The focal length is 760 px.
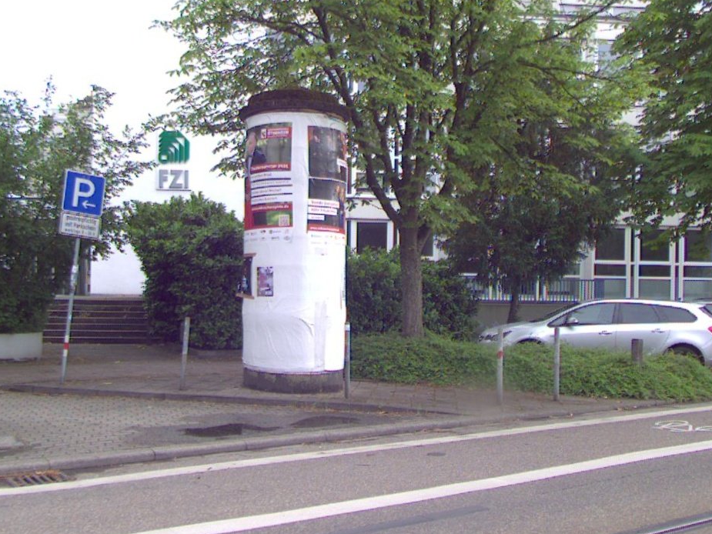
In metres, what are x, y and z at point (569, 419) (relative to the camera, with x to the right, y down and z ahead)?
(2.56, 1.79, 9.45)

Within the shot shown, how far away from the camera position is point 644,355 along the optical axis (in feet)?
42.7

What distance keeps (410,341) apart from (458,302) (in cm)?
689

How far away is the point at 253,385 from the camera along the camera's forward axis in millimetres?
10672

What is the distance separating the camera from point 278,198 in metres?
10.7

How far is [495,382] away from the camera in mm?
10773

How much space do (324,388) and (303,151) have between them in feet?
10.7

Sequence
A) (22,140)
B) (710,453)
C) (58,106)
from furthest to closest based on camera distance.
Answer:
(58,106) → (22,140) → (710,453)

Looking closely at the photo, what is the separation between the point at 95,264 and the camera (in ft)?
83.0

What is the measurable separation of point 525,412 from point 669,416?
1.70 metres

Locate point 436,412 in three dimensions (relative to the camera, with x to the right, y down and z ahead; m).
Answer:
(0.98, 1.75, 9.60)

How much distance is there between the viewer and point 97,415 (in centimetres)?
863

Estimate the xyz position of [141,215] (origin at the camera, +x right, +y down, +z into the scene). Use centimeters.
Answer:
(-437, -100, 1508)

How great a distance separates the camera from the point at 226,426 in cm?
1571

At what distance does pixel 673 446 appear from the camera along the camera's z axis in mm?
7658

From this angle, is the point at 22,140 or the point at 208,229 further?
the point at 208,229

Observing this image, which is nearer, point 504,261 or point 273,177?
point 273,177

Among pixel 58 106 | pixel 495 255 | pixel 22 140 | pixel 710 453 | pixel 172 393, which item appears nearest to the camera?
pixel 710 453

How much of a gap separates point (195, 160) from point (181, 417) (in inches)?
728

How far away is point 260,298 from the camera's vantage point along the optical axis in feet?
35.3

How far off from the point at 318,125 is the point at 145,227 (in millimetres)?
7664

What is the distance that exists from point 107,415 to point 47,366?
4150mm

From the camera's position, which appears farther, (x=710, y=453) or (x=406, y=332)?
(x=406, y=332)
